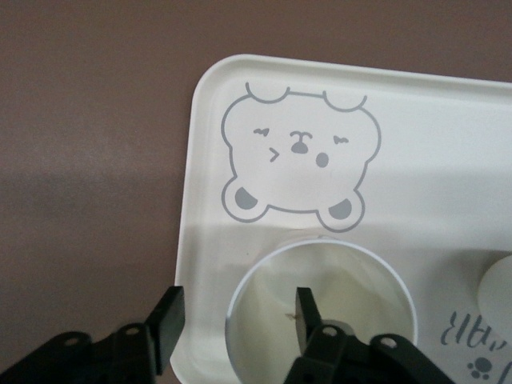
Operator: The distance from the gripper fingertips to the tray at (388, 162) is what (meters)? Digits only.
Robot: 0.13
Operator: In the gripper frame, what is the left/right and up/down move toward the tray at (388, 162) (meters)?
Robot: right 0.10, then up 0.08
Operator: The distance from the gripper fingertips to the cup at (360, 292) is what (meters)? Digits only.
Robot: 0.07
